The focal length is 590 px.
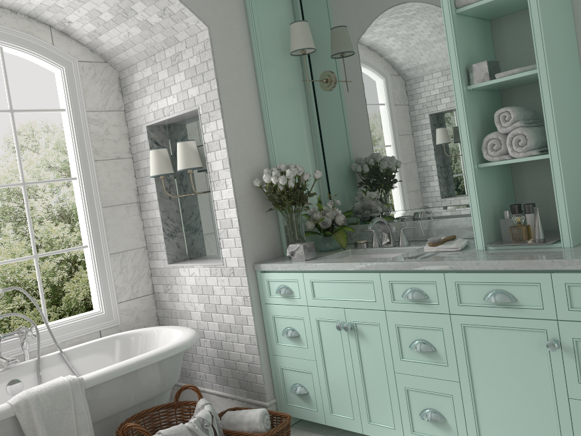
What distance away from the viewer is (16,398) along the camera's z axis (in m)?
3.02

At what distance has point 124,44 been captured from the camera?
171 inches

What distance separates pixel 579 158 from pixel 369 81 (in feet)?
5.03

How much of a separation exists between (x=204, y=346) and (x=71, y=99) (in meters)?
2.11

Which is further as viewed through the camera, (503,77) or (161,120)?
(161,120)

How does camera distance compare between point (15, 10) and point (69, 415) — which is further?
point (15, 10)

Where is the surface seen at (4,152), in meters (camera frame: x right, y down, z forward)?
(-4.33, -0.99, 8.96)

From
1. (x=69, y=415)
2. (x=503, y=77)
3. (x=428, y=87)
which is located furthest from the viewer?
(x=428, y=87)

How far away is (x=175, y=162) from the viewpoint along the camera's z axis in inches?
183

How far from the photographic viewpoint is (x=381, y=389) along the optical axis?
11.0 feet

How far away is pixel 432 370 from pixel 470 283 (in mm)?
552

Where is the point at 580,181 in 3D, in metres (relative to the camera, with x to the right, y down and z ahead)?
(1.44, -0.18, 2.89)

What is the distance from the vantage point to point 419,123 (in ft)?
12.3

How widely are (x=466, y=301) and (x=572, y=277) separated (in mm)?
539

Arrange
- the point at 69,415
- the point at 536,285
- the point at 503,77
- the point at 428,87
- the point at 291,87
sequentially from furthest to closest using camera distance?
the point at 291,87, the point at 428,87, the point at 69,415, the point at 503,77, the point at 536,285

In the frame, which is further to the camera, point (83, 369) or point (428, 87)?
point (83, 369)

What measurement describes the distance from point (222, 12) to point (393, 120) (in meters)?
1.37

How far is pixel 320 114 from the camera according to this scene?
4.32 meters

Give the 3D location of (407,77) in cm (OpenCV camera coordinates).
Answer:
(75, -91, 376)

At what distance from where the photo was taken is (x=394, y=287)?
10.5 feet

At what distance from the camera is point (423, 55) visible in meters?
3.65

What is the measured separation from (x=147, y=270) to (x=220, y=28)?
6.65ft

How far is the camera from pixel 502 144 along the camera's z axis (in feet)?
9.79
